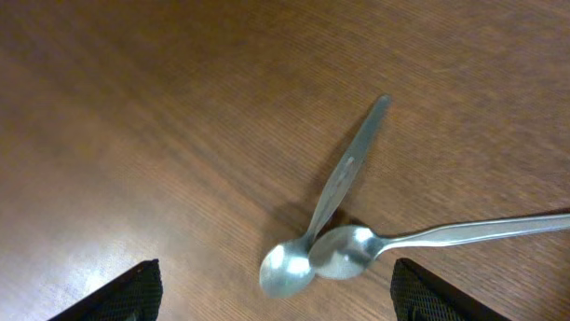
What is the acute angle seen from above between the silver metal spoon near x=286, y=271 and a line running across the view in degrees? ~54°
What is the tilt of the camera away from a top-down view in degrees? ~12°
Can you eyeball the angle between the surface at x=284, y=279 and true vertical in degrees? ~82°
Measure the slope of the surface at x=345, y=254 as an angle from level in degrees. ~14°
